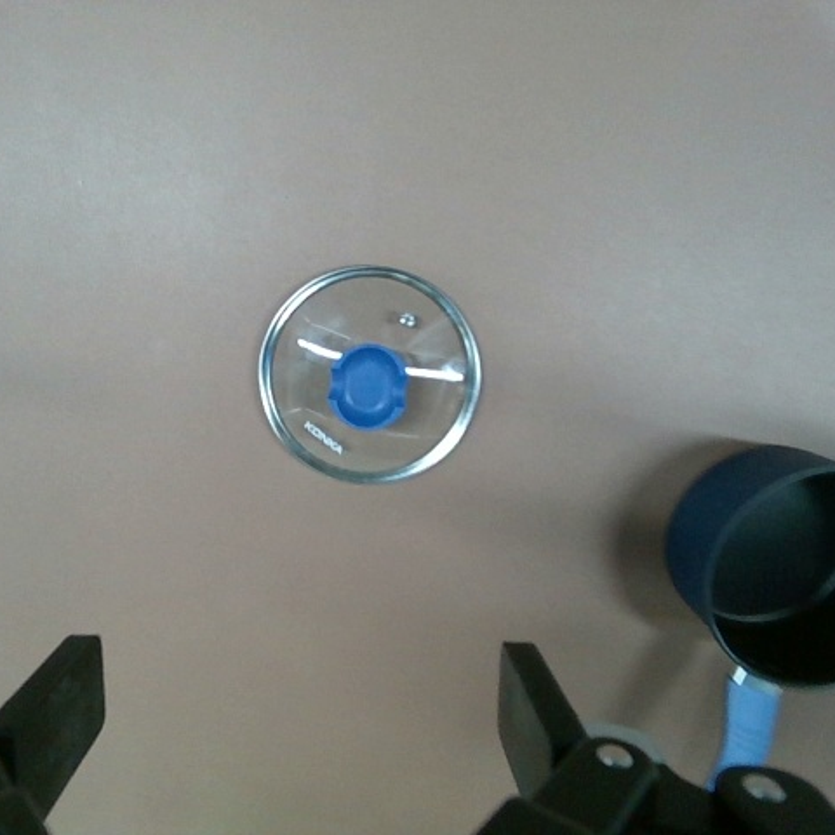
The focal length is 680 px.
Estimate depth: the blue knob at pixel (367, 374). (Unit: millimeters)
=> 487
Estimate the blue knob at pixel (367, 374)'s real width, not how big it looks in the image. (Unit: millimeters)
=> 54
